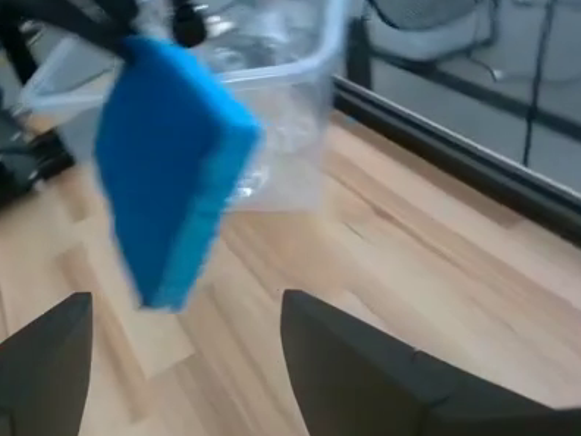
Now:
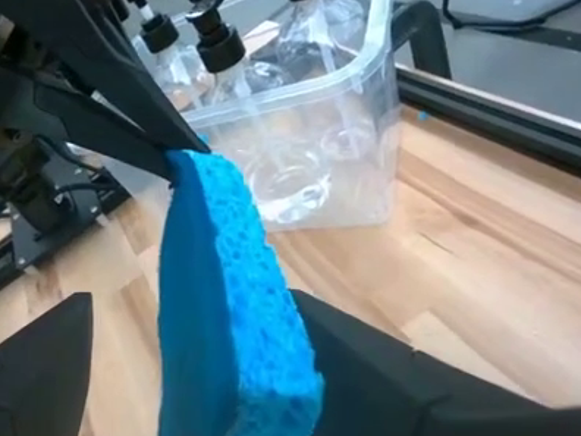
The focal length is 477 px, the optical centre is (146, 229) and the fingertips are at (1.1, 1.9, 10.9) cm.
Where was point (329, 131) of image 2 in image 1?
[273, 121]
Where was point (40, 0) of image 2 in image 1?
out of view
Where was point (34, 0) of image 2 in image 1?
out of view
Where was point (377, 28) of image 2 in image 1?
[332, 29]
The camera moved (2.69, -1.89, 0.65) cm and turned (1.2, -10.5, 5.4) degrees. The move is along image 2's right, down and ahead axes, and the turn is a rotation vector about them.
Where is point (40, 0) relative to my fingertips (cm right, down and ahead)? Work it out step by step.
Match in image 1: out of view, so can't triangulate
Estimated depth ≈ 12.8 cm
Right of the camera = (x - centre x) * depth / focal length = (40 - 146) * 12.8 / 477 = -2.8 cm
Down from the camera = (y - centre y) * depth / focal length = (0 - 229) * 12.8 / 477 = -6.1 cm
From the fingertips = (right, down, depth) - fingertips = (-2.8, -6.1, 12.8) - (1.1, 1.9, 10.9) = (-3.9, -8.0, 1.9) cm
Is that point where the fingertips would close? no
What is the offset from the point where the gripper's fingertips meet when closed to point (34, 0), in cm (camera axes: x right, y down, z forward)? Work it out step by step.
Match in image 1: out of view, so can't triangulate
Estimated depth ≈ 12.8 cm
Right of the camera = (x - centre x) * depth / focal length = (34 - 146) * 12.8 / 477 = -3.0 cm
Down from the camera = (y - centre y) * depth / focal length = (0 - 229) * 12.8 / 477 = -6.1 cm
From the fingertips = (right, down, depth) - fingertips = (-3.0, -6.1, 12.8) - (1.1, 1.9, 10.9) = (-4.1, -8.0, 1.9) cm
Is that point where the fingertips would close? no
